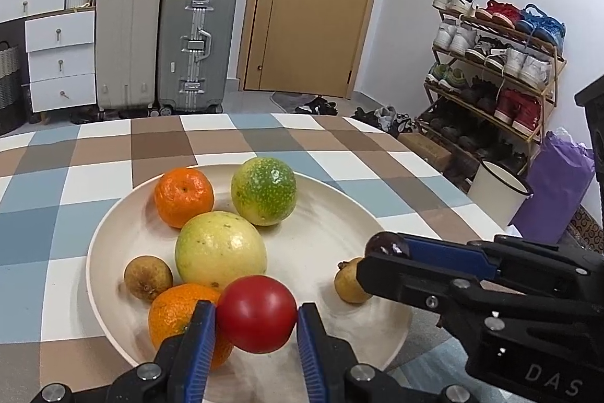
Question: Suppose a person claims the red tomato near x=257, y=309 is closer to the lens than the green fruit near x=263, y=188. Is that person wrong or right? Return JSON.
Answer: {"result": "right"}

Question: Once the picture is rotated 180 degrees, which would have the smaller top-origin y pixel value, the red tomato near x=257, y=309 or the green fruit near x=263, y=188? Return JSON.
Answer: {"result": "the red tomato"}

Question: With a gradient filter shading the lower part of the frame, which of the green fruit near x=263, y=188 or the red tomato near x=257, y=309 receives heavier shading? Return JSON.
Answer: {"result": "the red tomato"}

